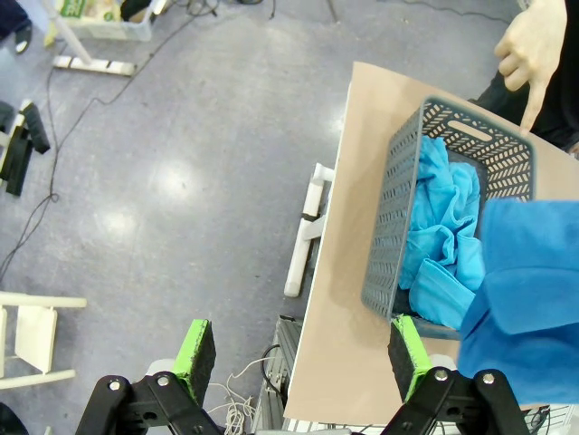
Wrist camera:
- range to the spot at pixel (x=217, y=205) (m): 1.31
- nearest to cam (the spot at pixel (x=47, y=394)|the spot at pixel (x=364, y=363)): spot at pixel (x=364, y=363)
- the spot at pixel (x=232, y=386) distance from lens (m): 1.25
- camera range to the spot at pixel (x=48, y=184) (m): 1.23
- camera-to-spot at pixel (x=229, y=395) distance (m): 1.24
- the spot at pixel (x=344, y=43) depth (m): 1.45
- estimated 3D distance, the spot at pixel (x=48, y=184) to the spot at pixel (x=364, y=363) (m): 1.51
